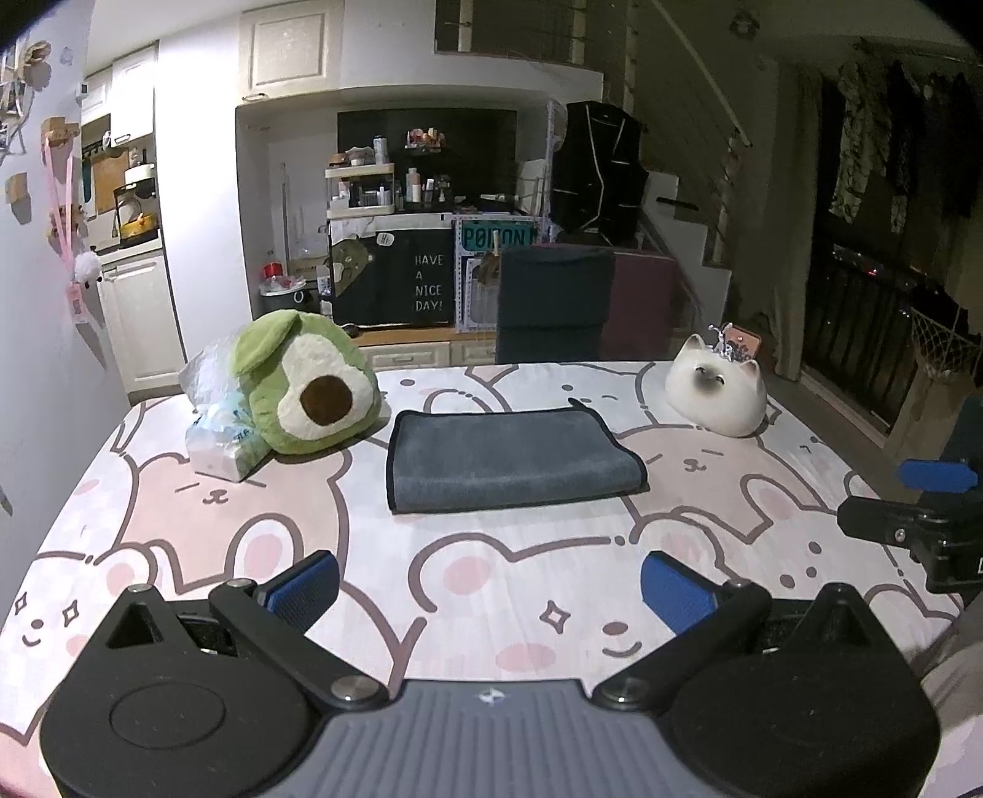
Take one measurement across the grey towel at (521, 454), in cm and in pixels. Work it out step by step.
Actual size ≈ 29.8 cm
Edges: (387, 463), (625, 448)
Size in pixels = √((625 − 387)² + (463 − 448)²) = 238 px
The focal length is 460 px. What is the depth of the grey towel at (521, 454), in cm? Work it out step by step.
Distance from the camera = focal length × actual size / size in pixels = 460 × 29.8 / 238 = 57.6 cm
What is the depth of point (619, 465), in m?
0.52
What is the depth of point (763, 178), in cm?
225.6
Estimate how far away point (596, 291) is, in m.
1.38
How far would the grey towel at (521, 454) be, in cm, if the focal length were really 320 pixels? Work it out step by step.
Distance from the camera = focal length × actual size / size in pixels = 320 × 29.8 / 238 = 40.1 cm
